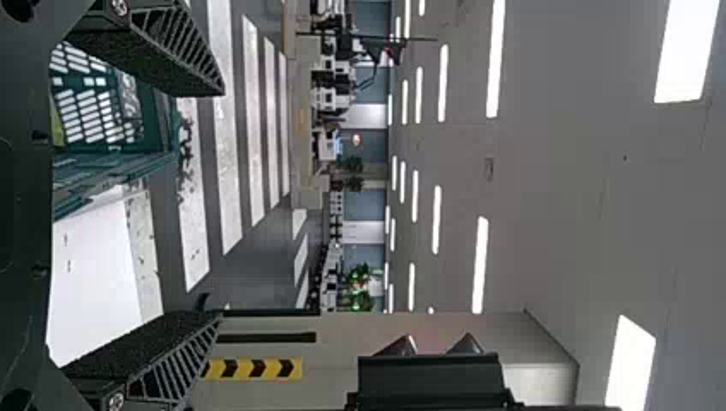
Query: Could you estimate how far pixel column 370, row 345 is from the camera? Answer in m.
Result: Roughly 2.801m from the viewpoint.
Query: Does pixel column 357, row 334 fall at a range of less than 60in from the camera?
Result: no
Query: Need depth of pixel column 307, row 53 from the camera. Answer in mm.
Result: Looks like 6369mm.
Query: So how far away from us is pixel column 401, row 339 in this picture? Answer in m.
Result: The camera is 2.070m from pixel column 401, row 339.
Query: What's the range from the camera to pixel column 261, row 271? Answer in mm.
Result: Estimated at 4533mm.
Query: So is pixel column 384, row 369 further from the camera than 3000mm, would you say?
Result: no
